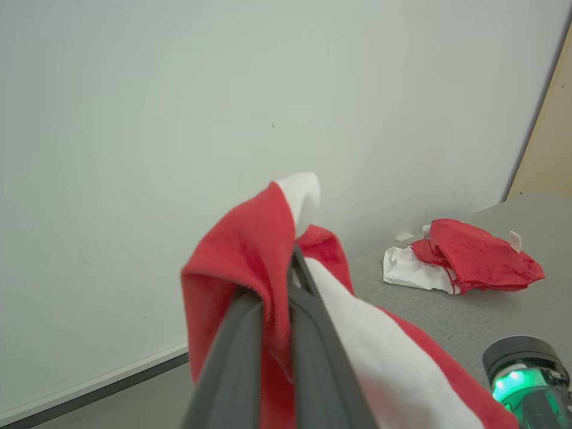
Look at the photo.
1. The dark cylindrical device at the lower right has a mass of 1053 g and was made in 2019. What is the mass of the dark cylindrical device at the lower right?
1053 g
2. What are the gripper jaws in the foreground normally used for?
They are used to grasp, hold and release objects.
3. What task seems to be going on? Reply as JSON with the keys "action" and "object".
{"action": "picking up or handling", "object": "red and white fabric"}
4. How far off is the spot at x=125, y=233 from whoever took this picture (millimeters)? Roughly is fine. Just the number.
555
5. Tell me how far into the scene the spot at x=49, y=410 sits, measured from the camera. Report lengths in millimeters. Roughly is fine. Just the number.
580
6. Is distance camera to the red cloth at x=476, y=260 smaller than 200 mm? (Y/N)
N
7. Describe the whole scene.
A gripper in the foreground holds up a piece of red and white fabric. Behind it, another red and white bundle lies on a grey surface next to a plain pale wall. A dark cylindrical device with a glowing green light is at the lower right.
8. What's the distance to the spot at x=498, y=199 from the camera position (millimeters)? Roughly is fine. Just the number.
1605
